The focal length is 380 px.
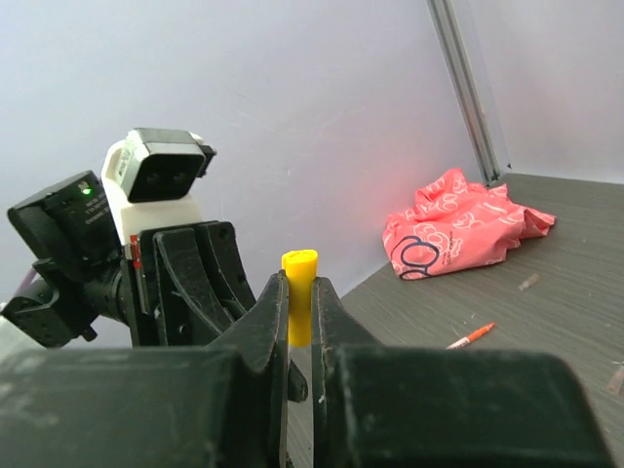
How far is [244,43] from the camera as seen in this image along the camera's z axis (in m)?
0.64

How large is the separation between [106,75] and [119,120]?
0.216 feet

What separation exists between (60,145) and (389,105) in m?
0.59

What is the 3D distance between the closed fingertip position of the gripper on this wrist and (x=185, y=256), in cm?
10.3

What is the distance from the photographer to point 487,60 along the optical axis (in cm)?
75.9

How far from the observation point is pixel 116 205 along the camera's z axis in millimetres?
228

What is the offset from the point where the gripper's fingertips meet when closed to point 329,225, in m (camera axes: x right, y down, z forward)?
(0.048, -0.044, 0.639)

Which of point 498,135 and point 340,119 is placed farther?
point 498,135

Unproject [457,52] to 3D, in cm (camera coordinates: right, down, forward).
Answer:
(31.1, -38.4, 78.2)

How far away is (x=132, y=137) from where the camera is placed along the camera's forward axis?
0.21 metres

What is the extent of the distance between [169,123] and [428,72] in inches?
20.89

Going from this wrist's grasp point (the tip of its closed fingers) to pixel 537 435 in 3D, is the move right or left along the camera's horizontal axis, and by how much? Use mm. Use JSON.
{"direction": "right", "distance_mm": 20}

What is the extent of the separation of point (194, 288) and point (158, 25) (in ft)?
1.75

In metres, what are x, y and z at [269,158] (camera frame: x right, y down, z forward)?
(-0.068, -0.147, 0.706)

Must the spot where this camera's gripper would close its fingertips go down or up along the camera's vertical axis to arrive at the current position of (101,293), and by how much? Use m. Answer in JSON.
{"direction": "down", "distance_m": 0.023}

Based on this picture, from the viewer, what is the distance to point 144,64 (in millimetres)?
588

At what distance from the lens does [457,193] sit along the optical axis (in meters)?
0.74

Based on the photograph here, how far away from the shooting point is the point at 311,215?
769 millimetres

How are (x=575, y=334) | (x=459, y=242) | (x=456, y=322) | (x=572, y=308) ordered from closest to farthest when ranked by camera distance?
(x=575, y=334) < (x=572, y=308) < (x=456, y=322) < (x=459, y=242)

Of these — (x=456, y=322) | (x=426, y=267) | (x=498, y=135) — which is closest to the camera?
(x=456, y=322)

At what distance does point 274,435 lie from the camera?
6.8 centimetres

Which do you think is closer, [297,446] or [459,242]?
[297,446]

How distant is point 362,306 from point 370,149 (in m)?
0.32

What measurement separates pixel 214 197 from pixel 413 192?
0.44 metres

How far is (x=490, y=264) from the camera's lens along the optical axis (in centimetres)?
64.0

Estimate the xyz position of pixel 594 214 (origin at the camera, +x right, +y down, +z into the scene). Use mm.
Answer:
(473, -40, 624)

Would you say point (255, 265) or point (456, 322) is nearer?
point (456, 322)
